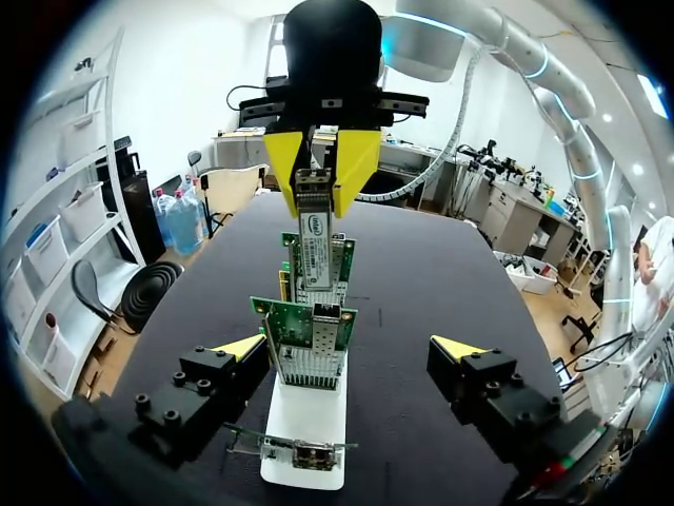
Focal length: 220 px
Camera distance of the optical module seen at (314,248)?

~12.6 centimetres

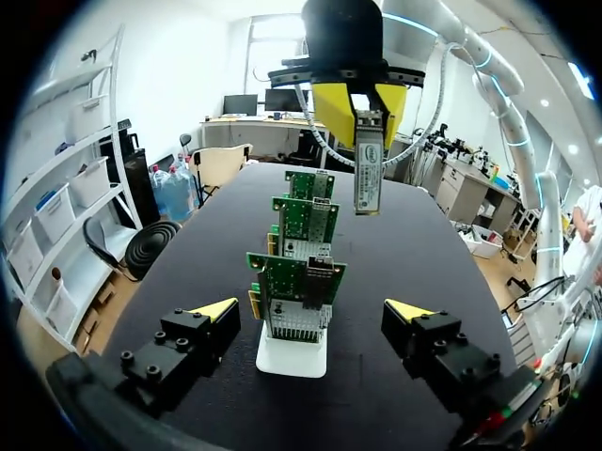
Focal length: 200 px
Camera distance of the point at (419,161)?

~224.7 centimetres

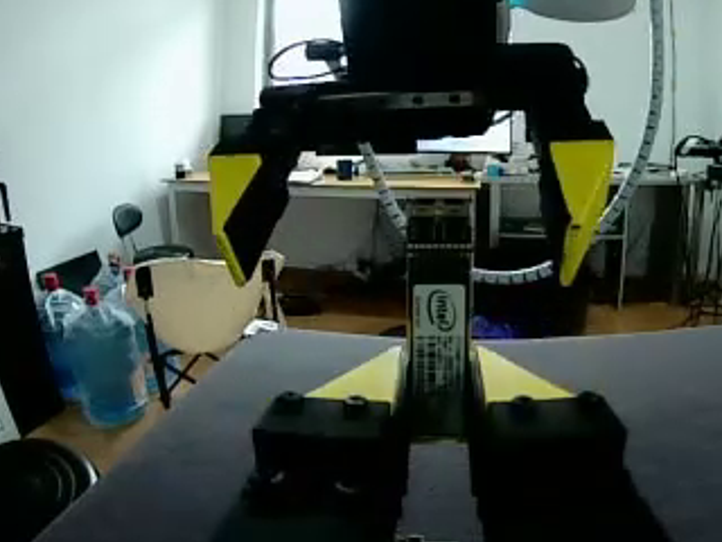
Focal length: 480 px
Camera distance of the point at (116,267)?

~195.8 centimetres

